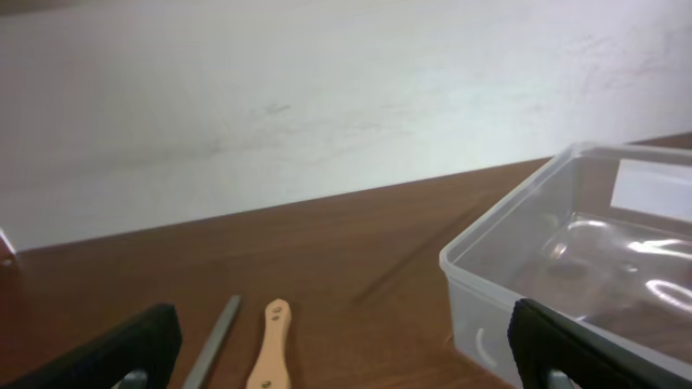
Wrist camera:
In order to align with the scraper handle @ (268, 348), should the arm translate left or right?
left

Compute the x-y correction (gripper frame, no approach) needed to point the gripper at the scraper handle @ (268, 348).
left by 7.1 cm, down by 19.8 cm

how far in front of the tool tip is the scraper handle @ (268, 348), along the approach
15.7 cm

